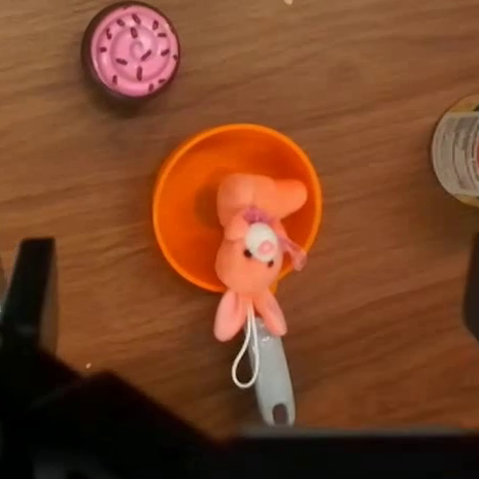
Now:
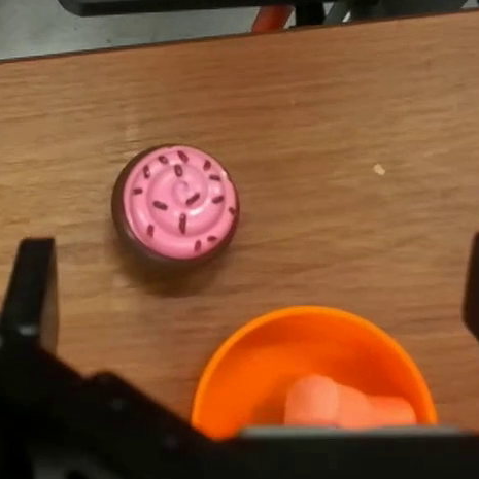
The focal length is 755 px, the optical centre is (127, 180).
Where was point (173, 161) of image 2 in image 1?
[129, 23]
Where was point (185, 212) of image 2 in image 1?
[141, 65]
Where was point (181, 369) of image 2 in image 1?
[140, 171]
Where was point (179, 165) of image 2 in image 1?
[134, 27]
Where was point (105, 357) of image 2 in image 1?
[83, 171]
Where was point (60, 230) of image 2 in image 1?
[40, 73]
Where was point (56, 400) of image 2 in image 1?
on the gripper
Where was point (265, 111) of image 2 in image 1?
out of view
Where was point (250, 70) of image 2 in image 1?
out of view
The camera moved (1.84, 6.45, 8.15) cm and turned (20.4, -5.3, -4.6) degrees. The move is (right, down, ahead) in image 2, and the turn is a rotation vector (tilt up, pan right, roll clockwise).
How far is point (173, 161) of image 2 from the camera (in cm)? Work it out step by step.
Same point in image 1: (129, 23)
Lens distortion: small
With the camera's turn undone = (129, 23) rotated by (-20.4, 5.3, 4.6) degrees = (201, 298)
Parallax in y = 298 - 161 = 137 px
Pixels from centre = 298 - 180 = 118 px
Depth = (focal length × move down - pixels from centre × move ahead) / parallax = (755 × 6.45 - 118 × 8.15) / 137 = (4869.75 - 961.7) / 137 = 3908.05 / 137 = 28.5 cm
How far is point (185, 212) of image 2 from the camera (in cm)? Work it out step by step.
Same point in image 1: (141, 65)
Lens distortion: small
With the camera's turn undone = (141, 65) rotated by (-20.4, 5.3, 4.6) degrees = (211, 341)
Parallax in y = 341 - 212 = 129 px
Pixels from centre = 341 - 180 = 161 px
Depth = (focal length × move down - pixels from centre × move ahead) / parallax = (755 × 6.45 - 161 × 8.15) / 129 = (4869.75 - 1312.15) / 129 = 3557.6 / 129 = 27.6 cm
